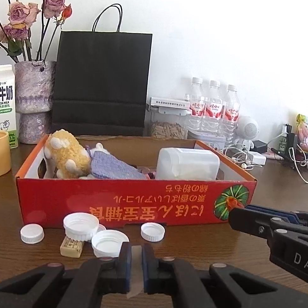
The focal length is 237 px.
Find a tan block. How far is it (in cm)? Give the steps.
Pixel: (72, 248)
Endpoints: (61, 244), (82, 251)
Size in the image = sqrt((82 - 61)**2 + (251 - 244)**2) = 22 px
Physical size ~ 2.4 cm
Distance = focal length * physical size / size in the image = 237 * 2.4 / 22 = 25.9 cm
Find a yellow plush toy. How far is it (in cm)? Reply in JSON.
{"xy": [67, 159], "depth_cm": 37.7}
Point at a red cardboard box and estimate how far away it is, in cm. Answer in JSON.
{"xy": [138, 205], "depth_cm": 29.6}
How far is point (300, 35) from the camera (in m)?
0.613
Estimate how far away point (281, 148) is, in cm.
77.2
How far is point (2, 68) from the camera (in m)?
0.500
